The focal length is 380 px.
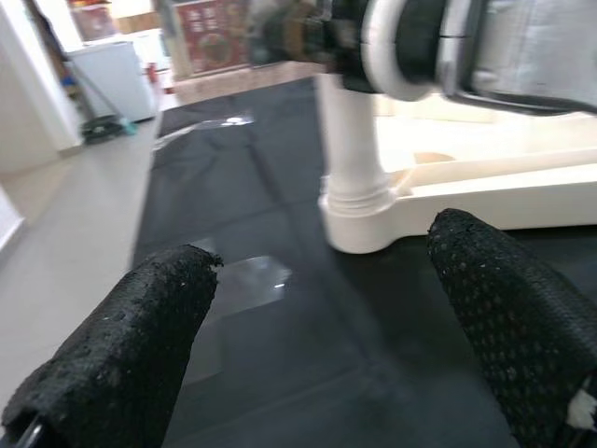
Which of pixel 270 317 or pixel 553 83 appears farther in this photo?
pixel 270 317

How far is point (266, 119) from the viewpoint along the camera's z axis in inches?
24.25

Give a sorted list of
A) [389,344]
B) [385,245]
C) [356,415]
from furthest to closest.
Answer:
[385,245]
[389,344]
[356,415]

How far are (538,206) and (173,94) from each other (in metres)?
0.989

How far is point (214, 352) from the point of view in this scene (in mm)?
244

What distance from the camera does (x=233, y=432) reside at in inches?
7.84

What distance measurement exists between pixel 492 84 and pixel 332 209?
161 mm

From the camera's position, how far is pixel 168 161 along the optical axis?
537mm

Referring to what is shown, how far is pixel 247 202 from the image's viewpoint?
401 millimetres

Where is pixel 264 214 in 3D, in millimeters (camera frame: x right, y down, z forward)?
(-33, -9, 375)

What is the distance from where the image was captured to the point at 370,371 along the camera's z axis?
0.700 feet

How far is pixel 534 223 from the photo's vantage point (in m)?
0.288

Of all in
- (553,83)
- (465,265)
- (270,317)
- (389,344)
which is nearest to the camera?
(465,265)

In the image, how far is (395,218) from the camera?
0.292 meters

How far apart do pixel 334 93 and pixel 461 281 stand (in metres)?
0.183

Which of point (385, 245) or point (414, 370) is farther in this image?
point (385, 245)

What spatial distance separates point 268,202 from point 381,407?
24.1 cm

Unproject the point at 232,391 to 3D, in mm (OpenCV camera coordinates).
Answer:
(-38, 97, 219)

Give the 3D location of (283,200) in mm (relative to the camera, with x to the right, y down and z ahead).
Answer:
(-16, -24, 392)

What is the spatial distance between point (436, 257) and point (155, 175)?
466mm

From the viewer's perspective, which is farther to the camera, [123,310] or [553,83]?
[553,83]

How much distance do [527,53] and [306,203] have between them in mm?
261

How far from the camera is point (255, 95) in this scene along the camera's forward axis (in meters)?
0.759
